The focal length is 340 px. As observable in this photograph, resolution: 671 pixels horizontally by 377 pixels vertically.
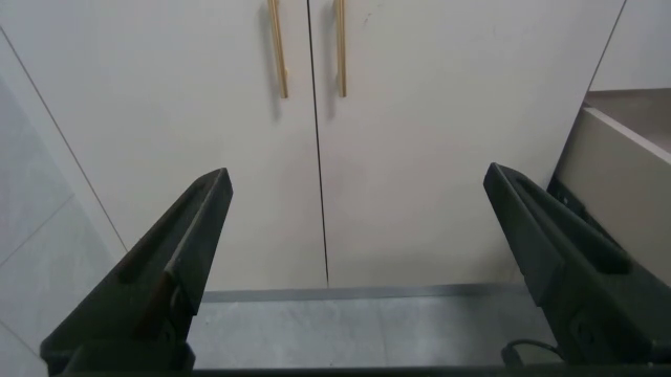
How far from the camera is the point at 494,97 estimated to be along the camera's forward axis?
1.710ft

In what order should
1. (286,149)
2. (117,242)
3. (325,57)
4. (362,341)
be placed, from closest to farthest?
1. (325,57)
2. (286,149)
3. (117,242)
4. (362,341)

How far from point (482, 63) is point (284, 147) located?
324 mm

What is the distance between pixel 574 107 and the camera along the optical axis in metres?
0.533

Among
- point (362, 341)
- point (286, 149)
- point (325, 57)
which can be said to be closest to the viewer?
point (325, 57)

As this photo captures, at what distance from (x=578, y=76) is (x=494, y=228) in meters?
0.311

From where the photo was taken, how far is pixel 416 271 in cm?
77.5

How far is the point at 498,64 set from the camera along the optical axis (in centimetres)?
48.9

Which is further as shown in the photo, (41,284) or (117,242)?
(117,242)

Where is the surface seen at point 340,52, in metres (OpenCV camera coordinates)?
(0.008, -0.185, 0.451)

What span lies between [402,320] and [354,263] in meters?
0.223

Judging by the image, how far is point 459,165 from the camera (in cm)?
59.6

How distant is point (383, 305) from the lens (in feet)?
2.861

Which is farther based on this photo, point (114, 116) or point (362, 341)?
point (362, 341)

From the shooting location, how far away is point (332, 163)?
58.7 centimetres

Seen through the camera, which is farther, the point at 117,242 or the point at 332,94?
the point at 117,242

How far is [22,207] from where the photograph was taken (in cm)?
50.0

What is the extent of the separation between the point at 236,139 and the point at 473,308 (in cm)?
70.6

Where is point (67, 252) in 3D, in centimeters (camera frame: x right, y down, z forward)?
(-45.7, 10.4, 58.1)

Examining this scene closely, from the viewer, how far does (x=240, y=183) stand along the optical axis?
0.601 metres

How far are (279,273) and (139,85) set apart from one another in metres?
0.461

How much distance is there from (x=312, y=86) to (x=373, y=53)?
0.098 m

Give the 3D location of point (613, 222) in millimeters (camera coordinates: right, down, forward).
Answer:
(426, 46, 513)
